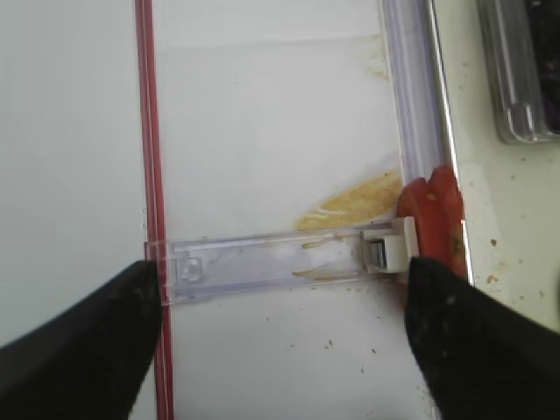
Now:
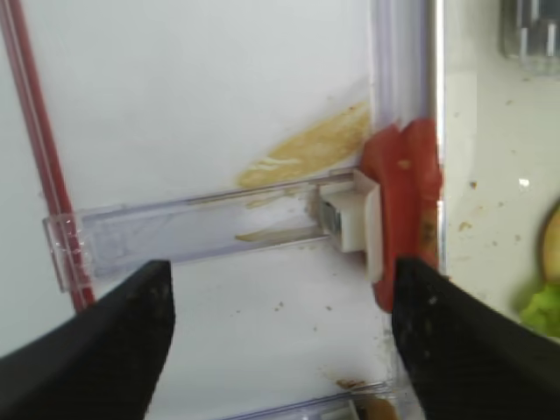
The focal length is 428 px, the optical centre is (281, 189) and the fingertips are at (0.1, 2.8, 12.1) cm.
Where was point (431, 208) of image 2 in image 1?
[457, 225]
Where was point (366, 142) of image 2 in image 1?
[400, 195]
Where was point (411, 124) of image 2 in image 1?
[435, 170]
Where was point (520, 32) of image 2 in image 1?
[506, 113]
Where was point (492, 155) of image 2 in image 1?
[507, 219]
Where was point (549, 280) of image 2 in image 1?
out of view
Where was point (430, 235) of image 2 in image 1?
[458, 247]
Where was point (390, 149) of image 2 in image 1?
[419, 189]
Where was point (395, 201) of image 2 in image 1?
[428, 226]
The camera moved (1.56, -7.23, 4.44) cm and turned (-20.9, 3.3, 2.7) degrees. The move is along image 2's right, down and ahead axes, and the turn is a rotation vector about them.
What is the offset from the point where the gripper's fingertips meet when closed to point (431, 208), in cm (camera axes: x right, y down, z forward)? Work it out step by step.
Match in image 1: (457, 225)
Lens distortion: small
Corrected for the turn = (457, 225) rotated by (20.9, -3.3, -2.7) degrees = (433, 58)
Disparity in y = 58 − 208 = -150 px
Pixels from centre = 58 − 189 = -131 px
Depth = (focal length × move down − pixels from centre × move ahead) ÷ disparity = (428 × (-7.23) − (-131) × 4.44) ÷ (-150) = (-3094.44 − (-581.64)) ÷ (-150) = -2512.8 ÷ (-150) = 16.8 cm
Right of the camera = (x − centre x) × depth ÷ focal length = (431 − 281) × 16.8 ÷ 428 = 5.9 cm
Down from the camera = (y − centre y) × depth ÷ focal length = (208 − 189) × 16.8 ÷ 428 = 0.7 cm
Offset = (right, down, depth) − fingertips = (5.9, 0.7, 16.8) − (0.1, 2.8, 12.1) = (5.8, -2.1, 4.7) cm
Would the fingertips close on that exact spot? no
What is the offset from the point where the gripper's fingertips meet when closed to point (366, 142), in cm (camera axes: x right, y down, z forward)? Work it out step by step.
Match in image 1: (400, 195)
Lens distortion: small
Corrected for the turn = (400, 195) rotated by (20.9, -3.3, -2.7) degrees = (377, 28)
Disparity in y = 28 − 142 = -114 px
Pixels from centre = 28 − 189 = -161 px
Depth = (focal length × move down − pixels from centre × move ahead) ÷ disparity = (428 × (-7.23) − (-161) × 4.44) ÷ (-114) = (-3094.44 − (-714.84)) ÷ (-114) = -2379.6 ÷ (-114) = 20.9 cm
Right of the camera = (x − centre x) × depth ÷ focal length = (366 − 281) × 20.9 ÷ 428 = 4.2 cm
Down from the camera = (y − centre y) × depth ÷ focal length = (142 − 189) × 20.9 ÷ 428 = -2.3 cm
Offset = (right, down, depth) − fingertips = (4.2, -2.3, 20.9) − (0.1, 2.8, 12.1) = (4.1, -5.1, 8.8) cm
Would the fingertips close on that exact spot? no
